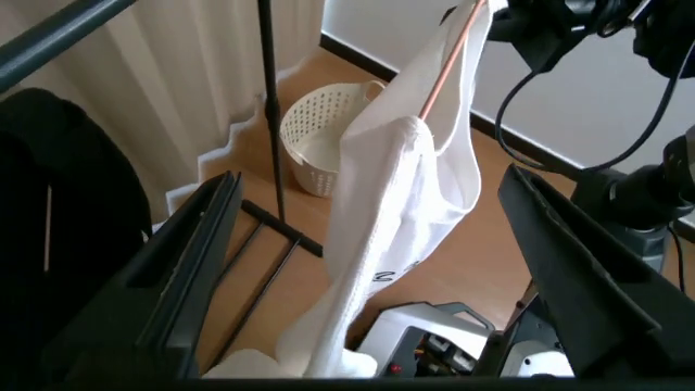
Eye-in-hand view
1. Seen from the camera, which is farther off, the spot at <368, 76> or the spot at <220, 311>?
The spot at <368, 76>
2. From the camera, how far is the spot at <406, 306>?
1.16 metres
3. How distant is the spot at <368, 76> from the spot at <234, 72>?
0.74 metres
